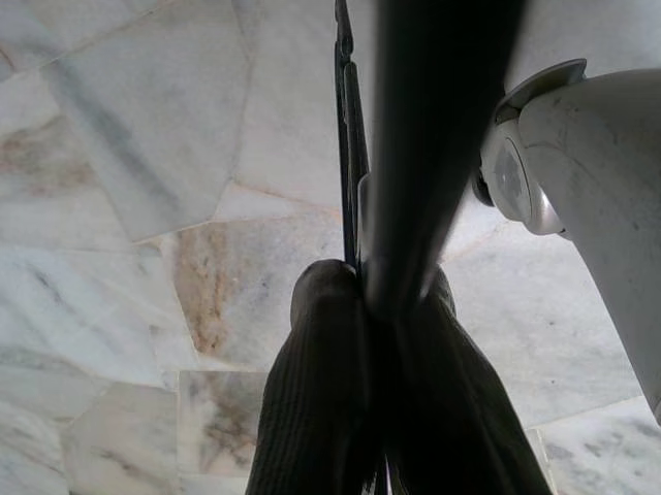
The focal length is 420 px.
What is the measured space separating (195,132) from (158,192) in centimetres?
13.7

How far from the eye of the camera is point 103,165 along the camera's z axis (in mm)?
728

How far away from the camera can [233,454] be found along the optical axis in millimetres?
974

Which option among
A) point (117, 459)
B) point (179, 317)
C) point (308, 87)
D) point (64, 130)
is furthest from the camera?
point (117, 459)

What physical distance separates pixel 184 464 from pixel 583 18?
1166mm

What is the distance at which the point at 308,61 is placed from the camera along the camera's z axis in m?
0.584

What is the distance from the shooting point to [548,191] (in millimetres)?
221

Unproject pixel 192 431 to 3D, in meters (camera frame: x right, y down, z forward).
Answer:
(-0.321, 0.430, 0.967)

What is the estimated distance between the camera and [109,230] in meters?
0.786

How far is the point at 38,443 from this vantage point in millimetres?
1091

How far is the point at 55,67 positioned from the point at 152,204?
10.12 inches

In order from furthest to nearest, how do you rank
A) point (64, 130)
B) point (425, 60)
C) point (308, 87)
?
point (64, 130) > point (308, 87) > point (425, 60)

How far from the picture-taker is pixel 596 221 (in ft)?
0.546

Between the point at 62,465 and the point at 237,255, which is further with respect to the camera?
the point at 62,465

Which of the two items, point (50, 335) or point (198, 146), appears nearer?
point (198, 146)

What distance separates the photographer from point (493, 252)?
0.637 meters

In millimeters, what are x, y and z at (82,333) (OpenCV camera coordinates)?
(-541, 191, 908)

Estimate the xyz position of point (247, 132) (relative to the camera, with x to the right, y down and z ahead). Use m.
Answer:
(-0.129, -0.175, 0.646)

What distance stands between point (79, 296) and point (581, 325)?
954 millimetres

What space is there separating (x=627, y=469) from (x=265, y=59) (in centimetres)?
98.0

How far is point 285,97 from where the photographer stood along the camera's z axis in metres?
0.611

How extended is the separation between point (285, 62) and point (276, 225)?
25.4cm
